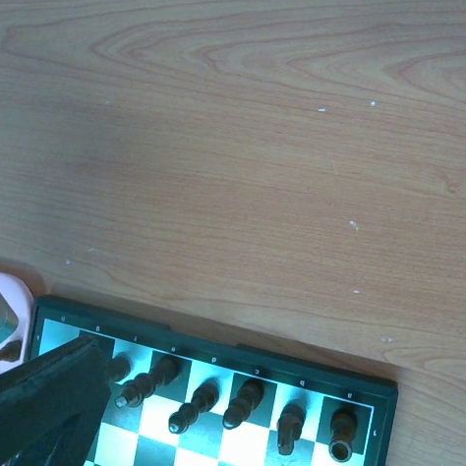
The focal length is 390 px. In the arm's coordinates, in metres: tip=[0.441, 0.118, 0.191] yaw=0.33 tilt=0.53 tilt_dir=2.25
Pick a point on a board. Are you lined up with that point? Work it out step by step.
Board: pixel (135, 436)
Spot straight below the gripper: (343, 290)
Offset right in the image ≈ -0.150 m
Offset up in the image ≈ -0.109 m
Image right, in the arm's axes = (cos(yaw), sin(yaw)) = (cos(0.33), sin(0.33)) = (0.946, 0.324)
Image up, in the arm's axes = (-sin(yaw), cos(yaw)) = (-0.324, 0.946)
Move = offset right * image right + offset up * image up = -0.150 * (0.946, 0.324) + (-0.109) * (-0.324, 0.946) = (-0.107, -0.152) m
Goal = tip + move = (0.441, 0.118) + (-0.107, -0.152) = (0.334, -0.034) m
Distance to move = sqrt((-0.107)^2 + (-0.152)^2) = 0.186 m
Lined up (within 0.02 m)? 0.186 >= 0.02, so no
